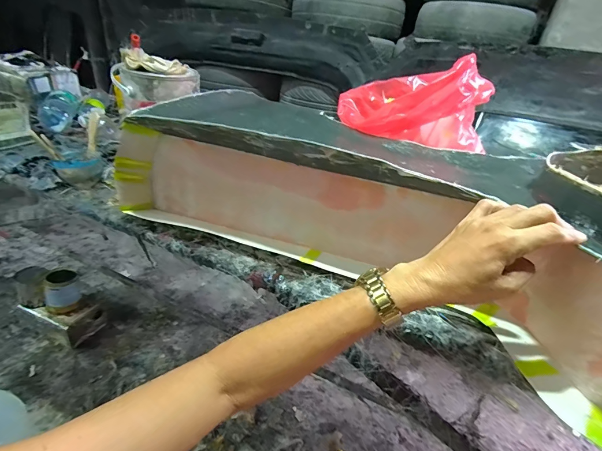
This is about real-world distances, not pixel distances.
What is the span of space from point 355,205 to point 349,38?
1368mm

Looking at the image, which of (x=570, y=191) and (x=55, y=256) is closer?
(x=570, y=191)

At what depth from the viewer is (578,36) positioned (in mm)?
1252

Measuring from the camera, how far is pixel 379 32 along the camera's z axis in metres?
1.728

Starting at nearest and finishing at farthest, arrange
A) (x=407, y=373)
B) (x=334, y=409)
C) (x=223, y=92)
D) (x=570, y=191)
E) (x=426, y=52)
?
(x=570, y=191) → (x=223, y=92) → (x=334, y=409) → (x=407, y=373) → (x=426, y=52)

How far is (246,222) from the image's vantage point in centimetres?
56.3

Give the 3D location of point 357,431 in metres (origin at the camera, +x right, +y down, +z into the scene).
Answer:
(0.167, 0.614, 1.005)

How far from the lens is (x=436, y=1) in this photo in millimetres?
1566

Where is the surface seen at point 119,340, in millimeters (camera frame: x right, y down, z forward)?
(-639, 407, 1193)

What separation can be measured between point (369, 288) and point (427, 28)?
1.706 metres

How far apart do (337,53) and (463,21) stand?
55.7 centimetres

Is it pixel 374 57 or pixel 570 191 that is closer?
pixel 570 191

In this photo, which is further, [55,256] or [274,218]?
[55,256]

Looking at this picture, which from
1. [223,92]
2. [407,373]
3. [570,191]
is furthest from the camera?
[407,373]

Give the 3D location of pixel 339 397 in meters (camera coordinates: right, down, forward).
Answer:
(0.126, 0.557, 1.097)

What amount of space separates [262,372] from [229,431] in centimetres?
80.2

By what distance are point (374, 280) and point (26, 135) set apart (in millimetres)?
894

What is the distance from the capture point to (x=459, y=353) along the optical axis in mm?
400

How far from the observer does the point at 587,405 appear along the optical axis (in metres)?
0.326

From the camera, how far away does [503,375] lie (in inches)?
14.95

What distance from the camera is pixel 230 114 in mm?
639

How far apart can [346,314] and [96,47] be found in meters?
2.741

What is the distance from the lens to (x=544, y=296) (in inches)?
15.67
